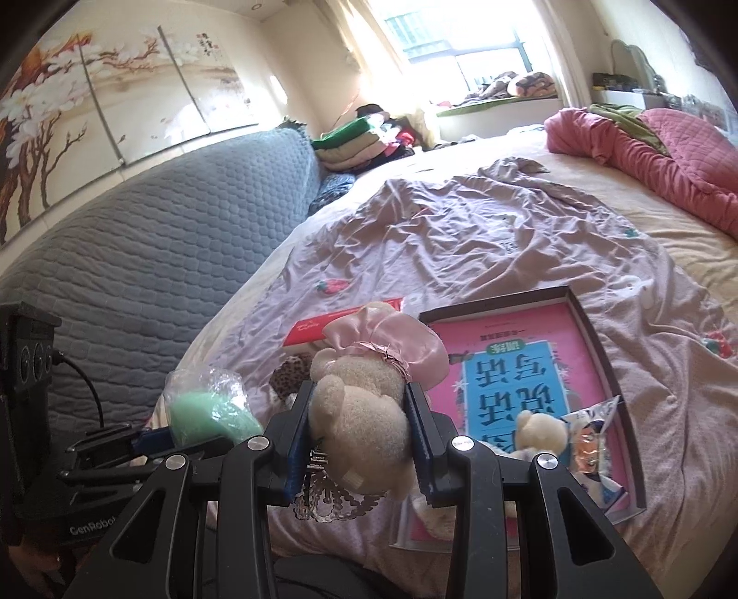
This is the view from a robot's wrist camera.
sensor-to-pixel column 310, row 75 distance: 82.6 inches
pixel column 502, row 289 to pixel column 318, row 135 dist: 105.0 inches
closer: pixel column 504, row 113 or pixel column 502, row 289: pixel column 502, row 289
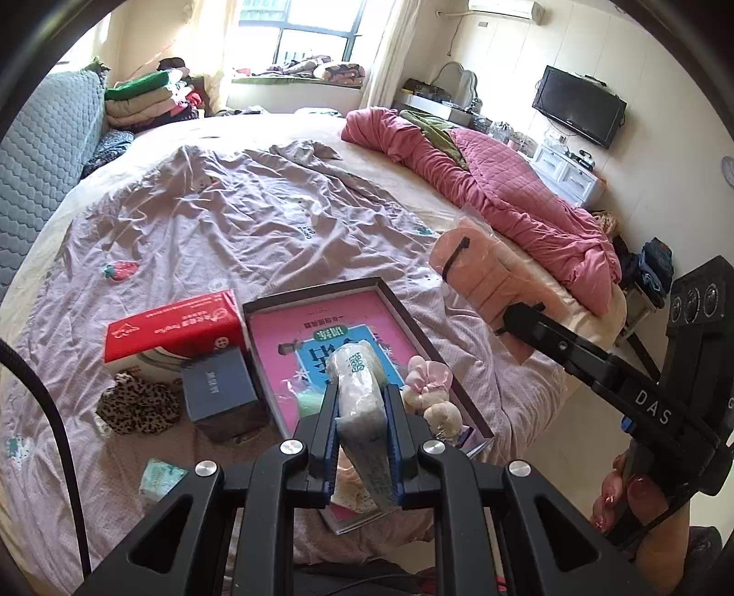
sensor-to-pixel column 191, row 218 distance: 19.1 inches
pixel column 309, row 171 to pixel column 191, row 218 dist: 14.1 inches
closer: pixel column 253, row 248 or pixel column 484, row 279: pixel column 484, row 279
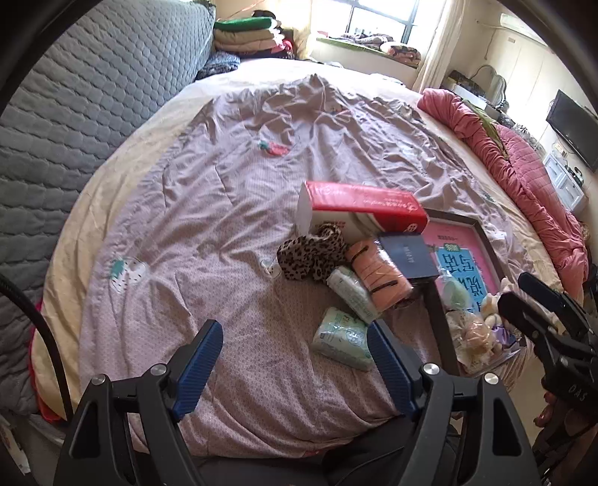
sensor-to-pixel column 256, row 210 distance: 13.7 inches
pixel column 267, row 191 to pixel column 355, row 394 dist: 13.1 inches
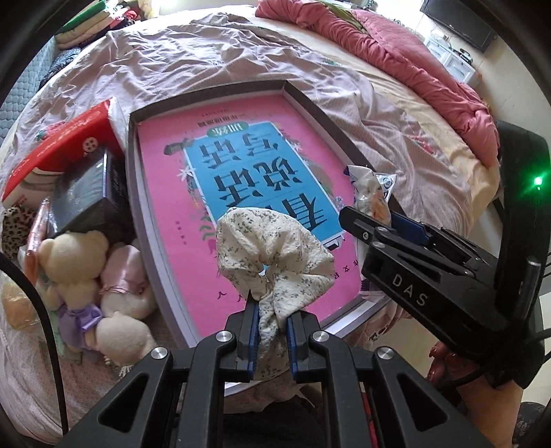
sensor-to-pixel column 198, row 124 distance: 8.6 inches
pixel column 325, row 361 to pixel column 426, row 192 dist: 12.0 inches
